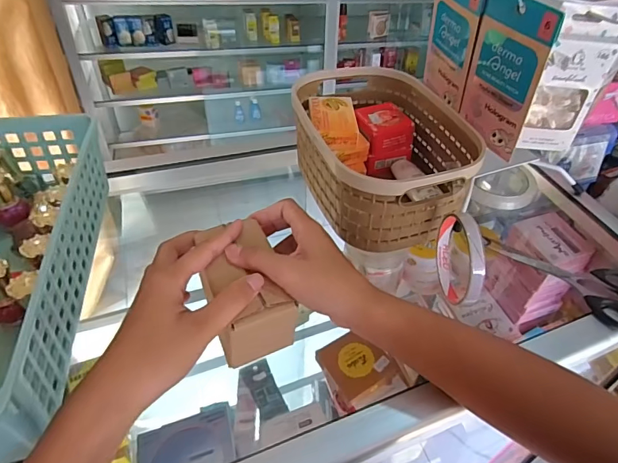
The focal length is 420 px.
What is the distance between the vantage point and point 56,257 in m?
0.33

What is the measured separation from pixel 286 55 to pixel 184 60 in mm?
404

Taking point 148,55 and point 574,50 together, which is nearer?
point 574,50

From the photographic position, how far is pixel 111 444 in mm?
262

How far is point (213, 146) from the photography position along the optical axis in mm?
1907

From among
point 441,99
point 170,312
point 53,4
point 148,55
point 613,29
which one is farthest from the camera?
point 148,55

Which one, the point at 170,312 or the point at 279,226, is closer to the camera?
the point at 170,312

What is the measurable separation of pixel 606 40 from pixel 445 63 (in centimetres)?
14.8

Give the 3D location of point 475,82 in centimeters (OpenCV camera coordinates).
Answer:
(16.4, -14.8, 38.6)

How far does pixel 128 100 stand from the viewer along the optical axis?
176.6 cm

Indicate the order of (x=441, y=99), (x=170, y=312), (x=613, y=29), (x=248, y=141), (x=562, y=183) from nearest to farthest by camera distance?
1. (x=170, y=312)
2. (x=613, y=29)
3. (x=441, y=99)
4. (x=562, y=183)
5. (x=248, y=141)

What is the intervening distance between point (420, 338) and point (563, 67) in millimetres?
272

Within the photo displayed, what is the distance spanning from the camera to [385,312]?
304 mm

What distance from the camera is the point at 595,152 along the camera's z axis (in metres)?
0.57

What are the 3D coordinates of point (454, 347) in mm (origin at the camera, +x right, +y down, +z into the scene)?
(103, 81, 291)

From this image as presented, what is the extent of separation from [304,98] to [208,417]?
0.35 m

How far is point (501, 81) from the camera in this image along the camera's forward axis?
35.5 cm

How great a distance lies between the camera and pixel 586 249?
1.605ft

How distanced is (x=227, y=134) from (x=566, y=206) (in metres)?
1.62

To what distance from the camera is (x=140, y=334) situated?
0.926 feet

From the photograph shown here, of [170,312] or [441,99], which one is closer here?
[170,312]

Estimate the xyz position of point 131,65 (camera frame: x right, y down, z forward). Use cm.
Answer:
(-66.5, -64.0, 166.4)

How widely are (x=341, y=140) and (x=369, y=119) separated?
2.43 inches
